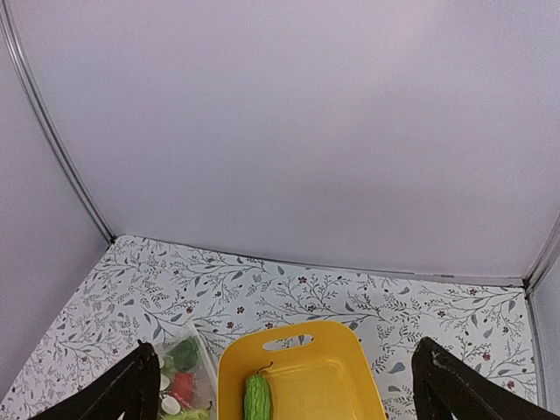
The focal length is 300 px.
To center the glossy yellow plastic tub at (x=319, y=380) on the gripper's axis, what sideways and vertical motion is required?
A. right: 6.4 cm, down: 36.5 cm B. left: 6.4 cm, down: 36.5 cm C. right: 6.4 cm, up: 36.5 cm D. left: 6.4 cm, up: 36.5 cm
A
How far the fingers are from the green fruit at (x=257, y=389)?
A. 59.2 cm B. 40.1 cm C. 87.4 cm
B
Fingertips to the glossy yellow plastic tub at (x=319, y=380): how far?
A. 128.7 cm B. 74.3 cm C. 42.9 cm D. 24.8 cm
C
